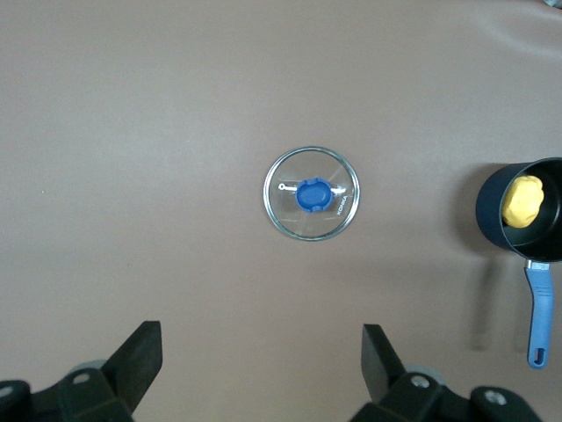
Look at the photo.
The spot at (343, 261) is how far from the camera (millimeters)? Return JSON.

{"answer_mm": 631}

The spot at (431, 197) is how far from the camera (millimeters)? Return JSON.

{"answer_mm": 622}

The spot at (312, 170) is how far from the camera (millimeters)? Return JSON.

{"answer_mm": 619}

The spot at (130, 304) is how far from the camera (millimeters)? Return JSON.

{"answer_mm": 638}

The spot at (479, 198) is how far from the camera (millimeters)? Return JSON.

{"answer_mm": 616}

